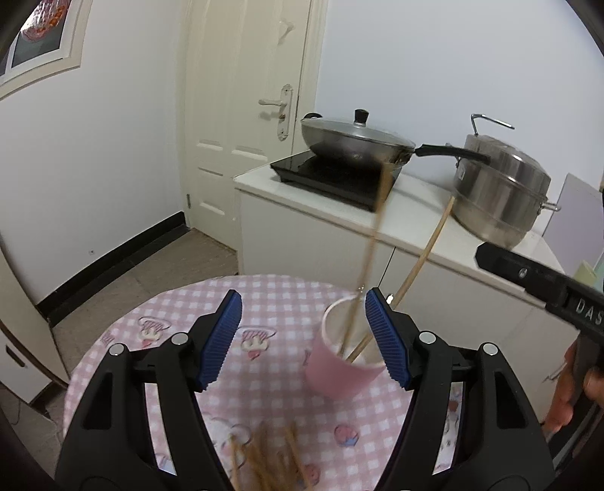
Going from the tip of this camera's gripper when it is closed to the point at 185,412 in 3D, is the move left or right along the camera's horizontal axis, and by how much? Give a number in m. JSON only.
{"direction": "left", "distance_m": 0.031}

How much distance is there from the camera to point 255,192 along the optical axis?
1.716 ft

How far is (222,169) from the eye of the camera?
1.245m

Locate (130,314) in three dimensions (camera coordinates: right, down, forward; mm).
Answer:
(-265, 123, 267)

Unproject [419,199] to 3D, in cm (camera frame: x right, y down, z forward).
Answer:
(32.4, -9.2, 59.3)

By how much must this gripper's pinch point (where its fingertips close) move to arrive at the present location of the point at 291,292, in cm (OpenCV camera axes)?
(-2.0, 5.8, 22.9)

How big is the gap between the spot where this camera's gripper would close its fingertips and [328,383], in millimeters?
138

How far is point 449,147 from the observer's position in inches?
15.49

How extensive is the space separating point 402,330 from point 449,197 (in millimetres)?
750

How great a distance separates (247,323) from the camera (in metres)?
0.302

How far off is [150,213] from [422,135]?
1.633 m

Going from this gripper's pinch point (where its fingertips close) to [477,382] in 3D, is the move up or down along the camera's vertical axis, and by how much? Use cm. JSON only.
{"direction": "down", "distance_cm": 1.6}

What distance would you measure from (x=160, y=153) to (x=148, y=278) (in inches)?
31.22

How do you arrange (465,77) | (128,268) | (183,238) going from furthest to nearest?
(183,238) → (128,268) → (465,77)

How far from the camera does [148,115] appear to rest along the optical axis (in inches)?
41.54

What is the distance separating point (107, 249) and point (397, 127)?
1716mm

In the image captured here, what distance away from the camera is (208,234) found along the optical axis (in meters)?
1.585

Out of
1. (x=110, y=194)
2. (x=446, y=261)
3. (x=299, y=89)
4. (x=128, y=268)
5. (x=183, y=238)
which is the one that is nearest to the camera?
(x=446, y=261)

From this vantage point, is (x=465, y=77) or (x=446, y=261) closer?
(x=446, y=261)

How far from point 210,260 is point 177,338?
1427 millimetres

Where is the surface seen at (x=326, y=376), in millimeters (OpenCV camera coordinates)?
(22, 140, 195)

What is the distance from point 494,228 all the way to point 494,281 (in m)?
0.155

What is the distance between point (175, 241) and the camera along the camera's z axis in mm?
1488

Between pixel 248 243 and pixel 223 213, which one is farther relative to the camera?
pixel 223 213

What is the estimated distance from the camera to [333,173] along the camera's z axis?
1.781ft

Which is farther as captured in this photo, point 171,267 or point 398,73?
point 171,267

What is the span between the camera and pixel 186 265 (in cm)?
130.8
